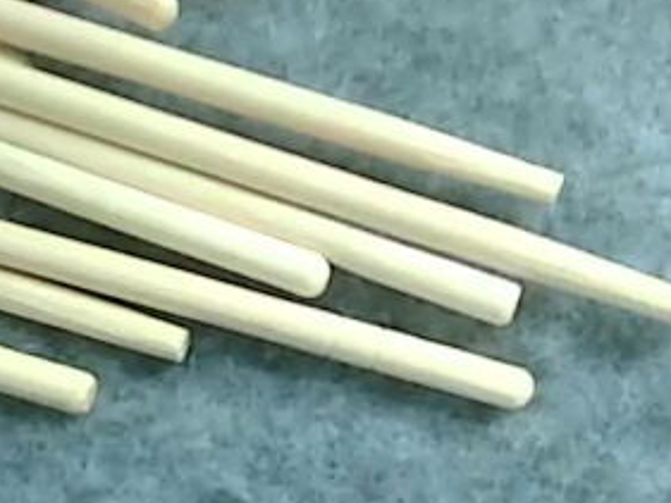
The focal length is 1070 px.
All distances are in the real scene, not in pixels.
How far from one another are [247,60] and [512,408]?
0.060m

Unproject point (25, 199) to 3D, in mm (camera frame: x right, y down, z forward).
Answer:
(-42, -7, 148)

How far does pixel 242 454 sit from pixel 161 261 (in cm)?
2.8

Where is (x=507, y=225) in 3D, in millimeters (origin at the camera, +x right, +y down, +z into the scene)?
(23, -3, 144)

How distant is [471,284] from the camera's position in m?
0.135

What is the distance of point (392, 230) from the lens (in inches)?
5.49

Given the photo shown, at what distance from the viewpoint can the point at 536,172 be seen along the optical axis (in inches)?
5.51

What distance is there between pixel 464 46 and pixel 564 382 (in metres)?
0.048

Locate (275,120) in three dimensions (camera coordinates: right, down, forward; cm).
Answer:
(-0.8, -1.7, 14.4)

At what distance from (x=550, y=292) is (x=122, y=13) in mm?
68

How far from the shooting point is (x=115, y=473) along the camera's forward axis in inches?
5.45

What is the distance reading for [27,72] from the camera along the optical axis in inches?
5.75

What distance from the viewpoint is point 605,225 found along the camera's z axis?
0.471 ft

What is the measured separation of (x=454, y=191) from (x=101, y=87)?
0.050 meters

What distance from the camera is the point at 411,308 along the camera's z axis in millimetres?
142

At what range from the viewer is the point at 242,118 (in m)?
0.149

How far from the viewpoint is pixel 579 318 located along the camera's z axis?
14.0 cm
